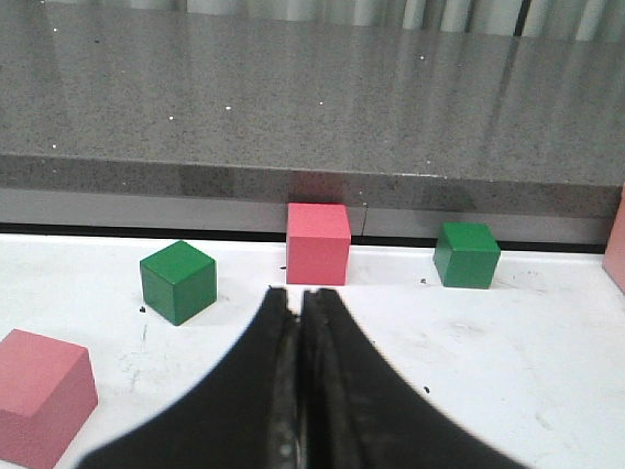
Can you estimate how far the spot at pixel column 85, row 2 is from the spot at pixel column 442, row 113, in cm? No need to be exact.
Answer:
76 cm
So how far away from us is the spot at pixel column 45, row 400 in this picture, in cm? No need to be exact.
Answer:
35 cm
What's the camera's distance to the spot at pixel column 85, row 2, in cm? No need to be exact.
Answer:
104 cm
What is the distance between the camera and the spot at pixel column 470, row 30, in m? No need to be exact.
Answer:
1.14 m
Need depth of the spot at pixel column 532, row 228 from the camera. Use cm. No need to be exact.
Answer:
61 cm
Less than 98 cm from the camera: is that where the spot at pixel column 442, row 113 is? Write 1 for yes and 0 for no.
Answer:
1
